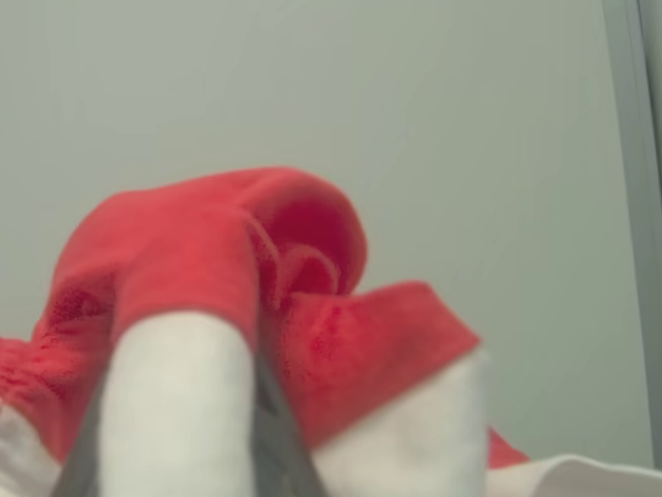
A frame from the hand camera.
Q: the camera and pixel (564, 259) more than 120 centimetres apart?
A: Nope.
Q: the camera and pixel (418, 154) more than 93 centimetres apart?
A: Nope.
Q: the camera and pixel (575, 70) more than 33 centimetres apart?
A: Yep.
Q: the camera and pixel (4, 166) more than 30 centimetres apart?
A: Yep.
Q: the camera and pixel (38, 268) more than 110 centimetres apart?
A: Nope.
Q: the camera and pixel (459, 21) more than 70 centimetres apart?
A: Nope.
